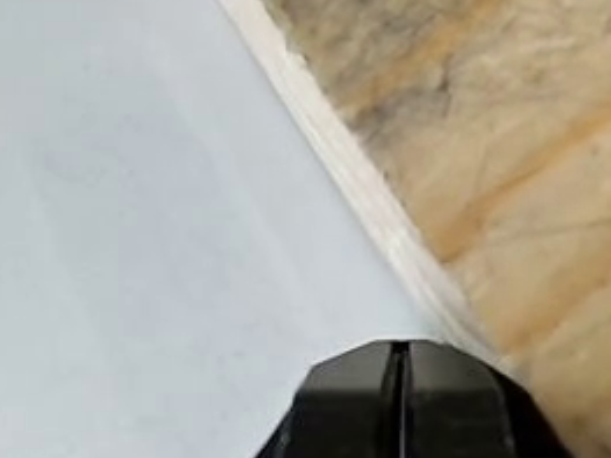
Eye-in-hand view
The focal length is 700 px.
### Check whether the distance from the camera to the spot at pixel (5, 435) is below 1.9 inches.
No.

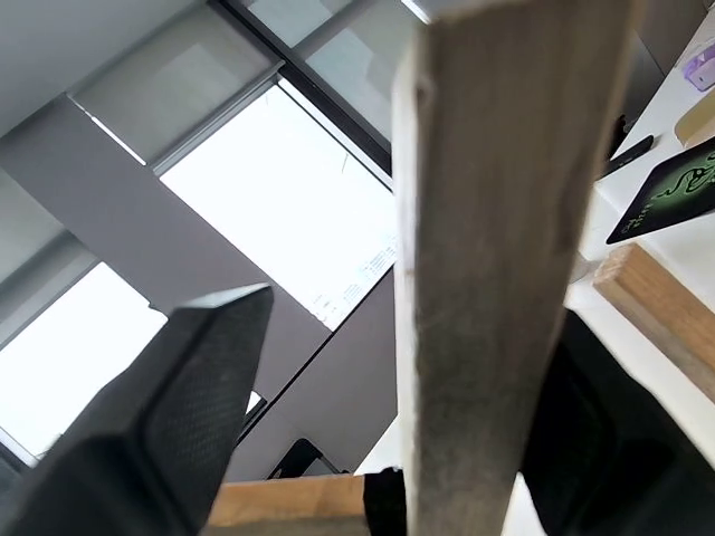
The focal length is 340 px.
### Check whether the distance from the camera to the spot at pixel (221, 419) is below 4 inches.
Yes.

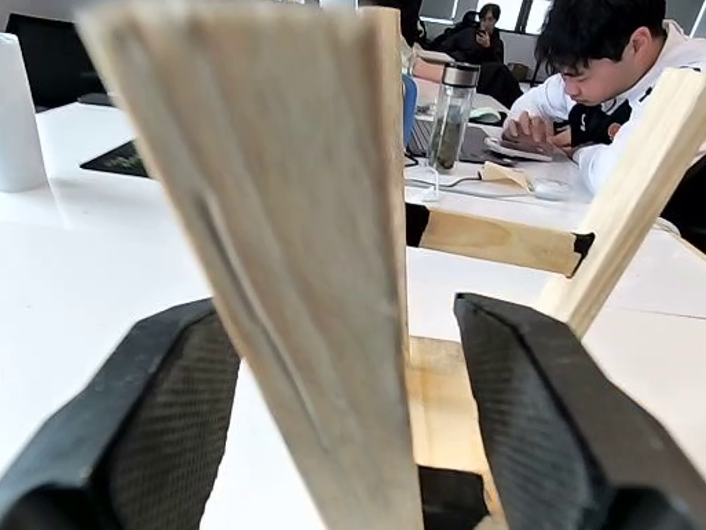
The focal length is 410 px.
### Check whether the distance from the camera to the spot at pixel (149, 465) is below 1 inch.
No.

